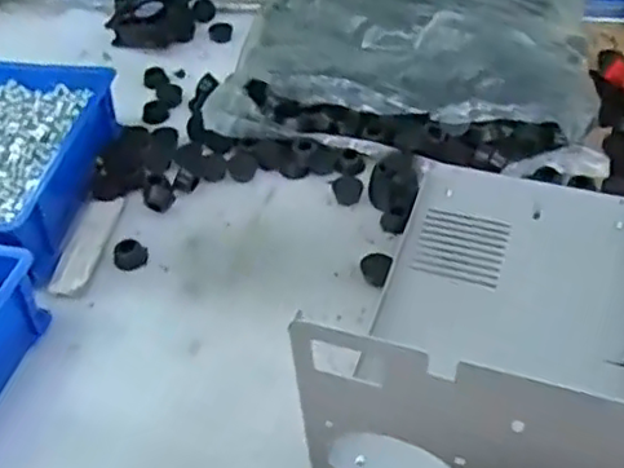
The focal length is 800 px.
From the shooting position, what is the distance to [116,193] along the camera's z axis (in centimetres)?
63.8

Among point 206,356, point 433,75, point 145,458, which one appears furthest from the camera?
point 433,75

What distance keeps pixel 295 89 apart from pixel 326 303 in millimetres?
191

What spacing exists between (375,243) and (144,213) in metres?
0.183

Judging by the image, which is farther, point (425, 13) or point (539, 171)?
point (425, 13)

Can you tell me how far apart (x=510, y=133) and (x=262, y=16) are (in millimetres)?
282

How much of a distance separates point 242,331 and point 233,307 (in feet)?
0.079

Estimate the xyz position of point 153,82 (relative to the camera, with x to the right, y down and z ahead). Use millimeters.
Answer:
(-151, -145, 755)

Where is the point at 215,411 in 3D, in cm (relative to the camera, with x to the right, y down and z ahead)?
(-6.1, 11.1, 50.2)

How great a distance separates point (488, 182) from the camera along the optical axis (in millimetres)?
591

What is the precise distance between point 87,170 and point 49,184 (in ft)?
0.210

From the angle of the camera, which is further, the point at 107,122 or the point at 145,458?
the point at 107,122

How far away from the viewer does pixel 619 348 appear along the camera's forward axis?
474 mm

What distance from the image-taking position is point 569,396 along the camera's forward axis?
39.5cm

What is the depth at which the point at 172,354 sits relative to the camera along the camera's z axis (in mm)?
528

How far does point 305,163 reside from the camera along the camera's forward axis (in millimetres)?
645

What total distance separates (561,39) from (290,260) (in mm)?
316

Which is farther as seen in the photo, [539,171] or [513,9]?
[513,9]

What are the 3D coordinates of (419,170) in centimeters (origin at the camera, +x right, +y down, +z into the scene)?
(8.2, -4.9, 60.9)

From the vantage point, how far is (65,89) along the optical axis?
67.7 cm

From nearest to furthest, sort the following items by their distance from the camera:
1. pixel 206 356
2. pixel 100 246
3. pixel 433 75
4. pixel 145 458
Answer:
pixel 145 458 < pixel 206 356 < pixel 100 246 < pixel 433 75

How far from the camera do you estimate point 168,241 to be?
0.603m

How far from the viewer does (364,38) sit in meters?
0.710
